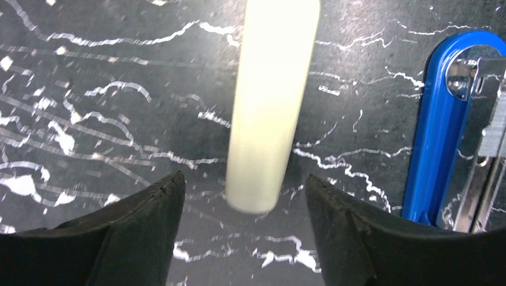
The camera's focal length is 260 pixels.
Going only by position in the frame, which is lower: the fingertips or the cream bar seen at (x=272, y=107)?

The fingertips

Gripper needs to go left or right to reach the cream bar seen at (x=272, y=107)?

Right

